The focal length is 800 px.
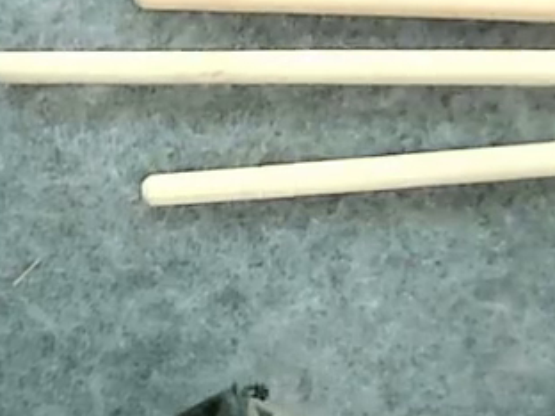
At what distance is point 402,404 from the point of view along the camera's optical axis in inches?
5.23

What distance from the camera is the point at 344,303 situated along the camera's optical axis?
0.450ft

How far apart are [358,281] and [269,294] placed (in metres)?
0.02

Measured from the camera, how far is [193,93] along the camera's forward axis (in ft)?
0.48

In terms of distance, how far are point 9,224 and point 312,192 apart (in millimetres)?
56

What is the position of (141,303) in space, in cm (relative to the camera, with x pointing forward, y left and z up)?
(14.1, 2.4, -1.7)

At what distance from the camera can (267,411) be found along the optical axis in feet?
0.40

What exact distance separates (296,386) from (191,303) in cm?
2.4

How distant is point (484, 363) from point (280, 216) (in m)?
0.04

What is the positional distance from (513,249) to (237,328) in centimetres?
4.9

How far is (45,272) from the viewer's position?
0.473 ft

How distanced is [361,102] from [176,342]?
53 millimetres

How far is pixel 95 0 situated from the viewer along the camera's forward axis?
152 mm

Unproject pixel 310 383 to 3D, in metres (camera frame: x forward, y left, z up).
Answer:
(0.135, -0.006, -0.030)

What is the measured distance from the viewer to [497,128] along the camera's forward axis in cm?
13.9

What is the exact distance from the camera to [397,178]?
137 millimetres

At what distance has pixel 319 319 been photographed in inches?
5.40

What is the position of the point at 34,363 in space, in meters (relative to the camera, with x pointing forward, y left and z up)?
(0.142, 0.044, -0.028)
